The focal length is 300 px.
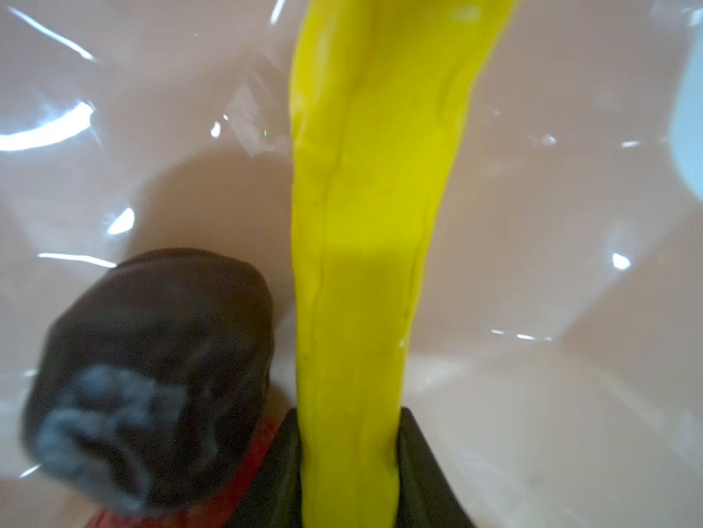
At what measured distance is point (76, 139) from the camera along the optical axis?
73mm

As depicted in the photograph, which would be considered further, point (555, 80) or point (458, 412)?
point (458, 412)

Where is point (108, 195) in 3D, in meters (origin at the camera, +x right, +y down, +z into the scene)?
(-0.068, -0.018, 0.081)

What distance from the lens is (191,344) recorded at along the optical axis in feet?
0.217

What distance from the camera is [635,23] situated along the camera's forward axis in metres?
0.071

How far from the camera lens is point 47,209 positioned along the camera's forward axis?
0.256 ft

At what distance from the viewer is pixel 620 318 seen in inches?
3.88

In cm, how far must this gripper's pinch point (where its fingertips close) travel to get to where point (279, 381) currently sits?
3.2

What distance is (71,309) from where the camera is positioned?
0.065 m

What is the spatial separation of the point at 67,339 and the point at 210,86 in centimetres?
6.2

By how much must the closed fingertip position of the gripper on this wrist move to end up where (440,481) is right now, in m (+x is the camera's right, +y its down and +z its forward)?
(0.021, -0.004, -0.030)

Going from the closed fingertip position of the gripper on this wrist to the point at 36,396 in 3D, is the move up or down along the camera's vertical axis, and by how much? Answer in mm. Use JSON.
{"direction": "up", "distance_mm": 23}

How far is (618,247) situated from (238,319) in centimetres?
11.4

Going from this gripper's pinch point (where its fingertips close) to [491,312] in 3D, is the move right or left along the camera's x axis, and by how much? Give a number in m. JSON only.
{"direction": "right", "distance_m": 0.049}

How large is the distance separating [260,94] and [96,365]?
69 millimetres

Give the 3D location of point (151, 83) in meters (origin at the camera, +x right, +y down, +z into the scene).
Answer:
(-0.049, -0.041, 0.071)

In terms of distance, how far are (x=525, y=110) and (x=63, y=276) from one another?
0.445 ft

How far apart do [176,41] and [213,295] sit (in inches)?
2.19

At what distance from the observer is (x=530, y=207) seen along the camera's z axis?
0.086 m

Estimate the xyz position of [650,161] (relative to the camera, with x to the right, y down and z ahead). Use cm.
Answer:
(8.7, -2.8, 8.6)

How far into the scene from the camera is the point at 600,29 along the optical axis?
0.228ft

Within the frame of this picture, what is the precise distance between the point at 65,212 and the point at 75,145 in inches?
0.72

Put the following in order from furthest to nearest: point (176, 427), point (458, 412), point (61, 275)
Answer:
point (458, 412) → point (61, 275) → point (176, 427)

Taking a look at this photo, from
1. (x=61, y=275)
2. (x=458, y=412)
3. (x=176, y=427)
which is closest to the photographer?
(x=176, y=427)

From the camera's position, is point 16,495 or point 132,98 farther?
point 16,495

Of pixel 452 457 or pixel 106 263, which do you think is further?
pixel 452 457

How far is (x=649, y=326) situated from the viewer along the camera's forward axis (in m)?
0.098
